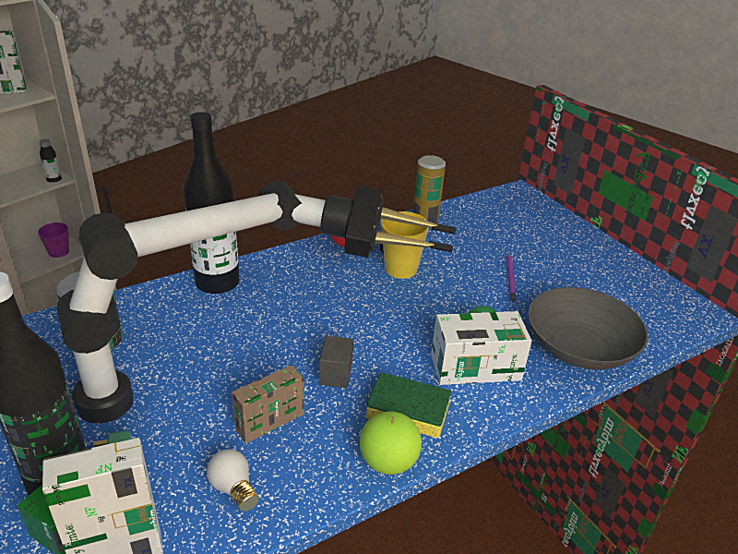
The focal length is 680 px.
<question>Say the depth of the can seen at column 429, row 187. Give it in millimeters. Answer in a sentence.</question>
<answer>The image puts the can seen at column 429, row 187 at a depth of 1304 mm.</answer>
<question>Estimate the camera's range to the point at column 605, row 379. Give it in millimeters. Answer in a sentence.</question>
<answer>In camera coordinates, the point at column 605, row 379 has a depth of 1032 mm.</answer>
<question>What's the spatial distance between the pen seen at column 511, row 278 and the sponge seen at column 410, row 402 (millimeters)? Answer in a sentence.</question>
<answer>The distance of the pen seen at column 511, row 278 from the sponge seen at column 410, row 402 is about 381 mm.</answer>
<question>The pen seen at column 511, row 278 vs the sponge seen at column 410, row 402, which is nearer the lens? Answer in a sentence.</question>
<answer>Checking the pen seen at column 511, row 278 against the sponge seen at column 410, row 402, the one with less depth is the sponge.</answer>
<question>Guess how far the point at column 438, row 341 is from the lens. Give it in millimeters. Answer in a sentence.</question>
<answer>The scene depth at the point at column 438, row 341 is 1001 mm.</answer>
